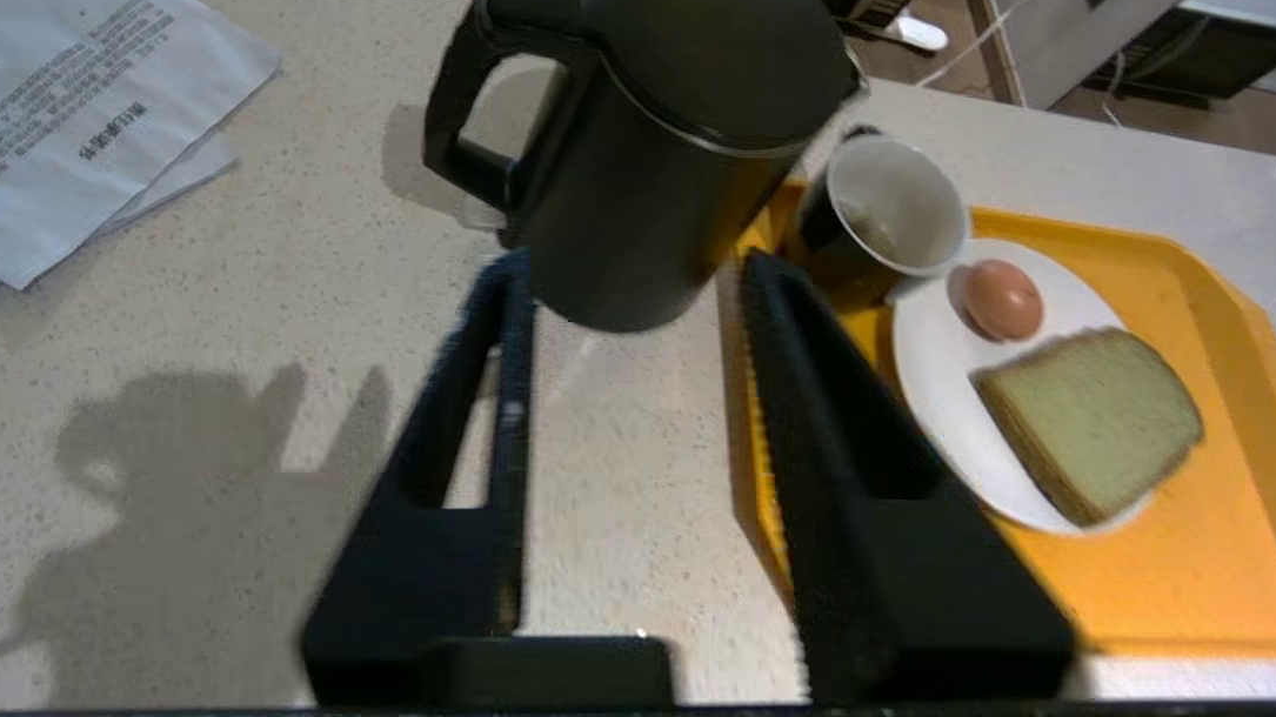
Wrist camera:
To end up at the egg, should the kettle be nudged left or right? Right.
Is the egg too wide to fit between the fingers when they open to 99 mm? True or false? False.
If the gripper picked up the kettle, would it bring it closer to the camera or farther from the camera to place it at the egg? Farther.
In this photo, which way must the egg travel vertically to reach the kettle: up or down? Up.
